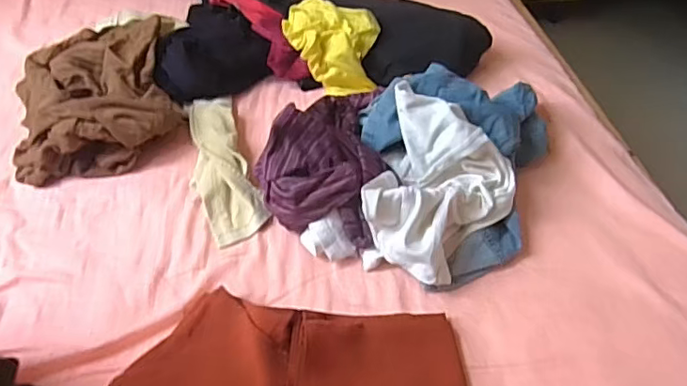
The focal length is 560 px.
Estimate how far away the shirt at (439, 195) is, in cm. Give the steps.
Endpoints: (457, 105), (409, 274)
Physical size ~ 21.9 cm
Size in the image = sqrt((457 - 409)**2 + (274 - 105)**2) = 176 px
Depth = focal length * physical size / size in the image = 560 * 21.9 / 176 = 69.7 cm
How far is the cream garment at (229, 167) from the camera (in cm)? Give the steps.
Endpoints: (198, 100), (245, 241)
Physical size ~ 21.1 cm
Size in the image = sqrt((245 - 198)**2 + (241 - 100)**2) = 149 px
Depth = focal length * physical size / size in the image = 560 * 21.1 / 149 = 79.3 cm
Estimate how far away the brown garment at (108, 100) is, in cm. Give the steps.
Endpoints: (109, 25), (108, 177)
Physical size ~ 23.3 cm
Size in the image = sqrt((109 - 108)**2 + (177 - 25)**2) = 152 px
Depth = focal length * physical size / size in the image = 560 * 23.3 / 152 = 85.8 cm
